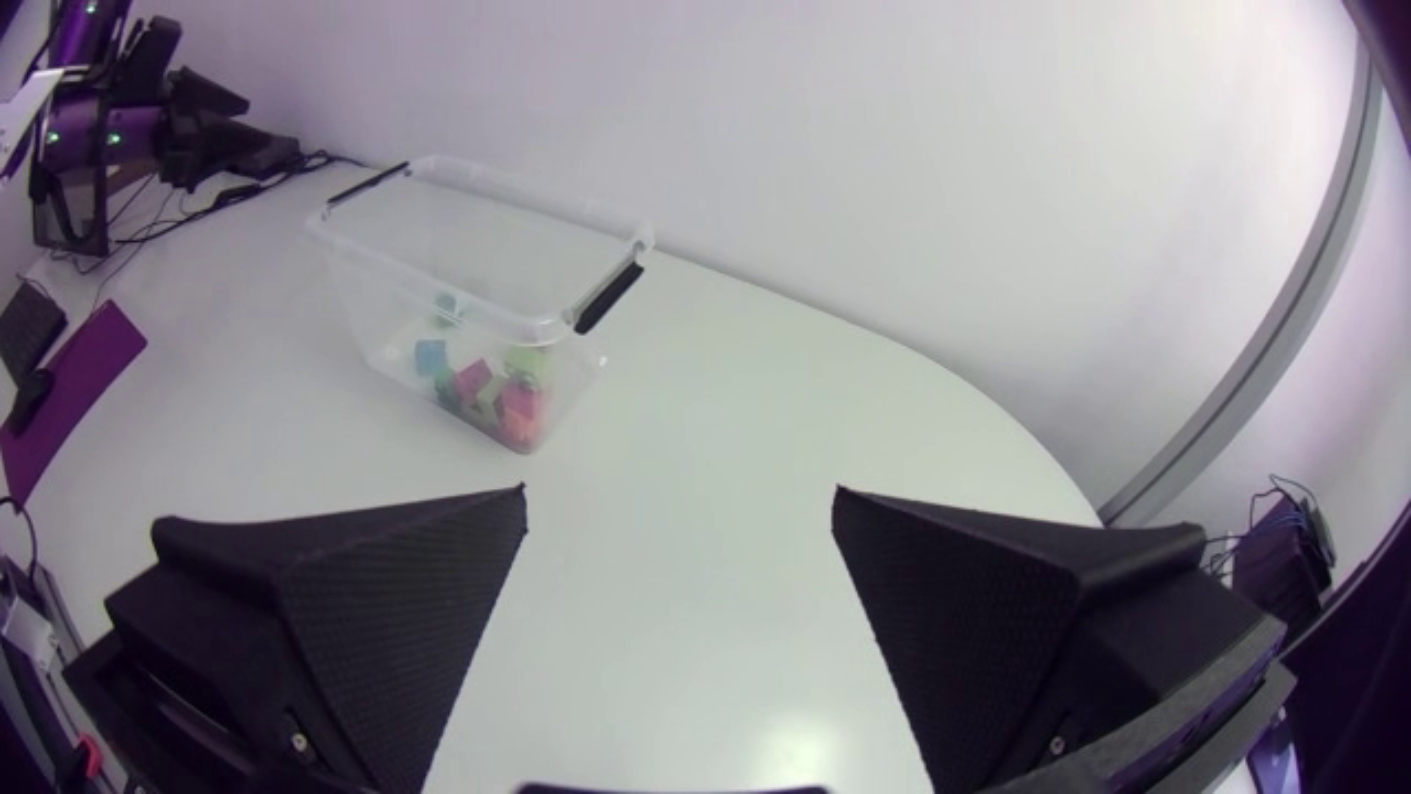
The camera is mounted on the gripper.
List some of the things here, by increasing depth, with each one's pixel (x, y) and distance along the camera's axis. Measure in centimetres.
colorful toy block: [528, 365], 34.9 cm
colorful toy block: [519, 398], 38.2 cm
colorful toy block: [470, 380], 39.3 cm
colorful toy block: [431, 358], 39.6 cm
colorful toy block: [488, 398], 40.0 cm
colorful toy block: [521, 431], 41.4 cm
colorful toy block: [448, 395], 42.9 cm
clear plastic storage bin: [464, 285], 53.5 cm

